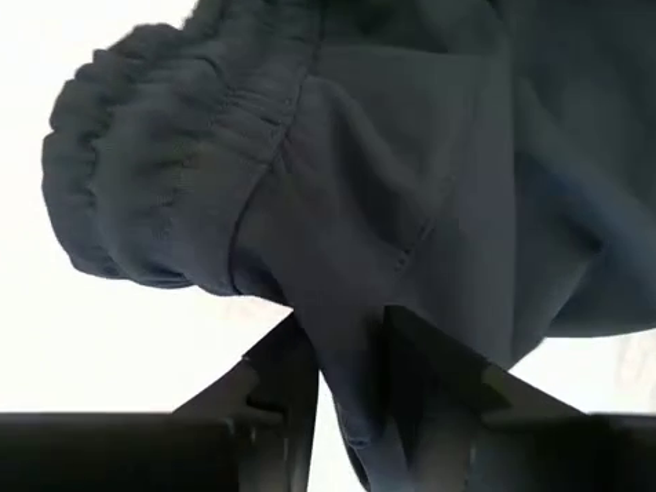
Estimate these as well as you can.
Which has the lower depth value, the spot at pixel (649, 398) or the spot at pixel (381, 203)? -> Closer: the spot at pixel (381, 203)
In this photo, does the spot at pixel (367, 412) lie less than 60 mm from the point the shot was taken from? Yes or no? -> no
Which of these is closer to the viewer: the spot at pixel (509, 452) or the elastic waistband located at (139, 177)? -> Closer: the spot at pixel (509, 452)
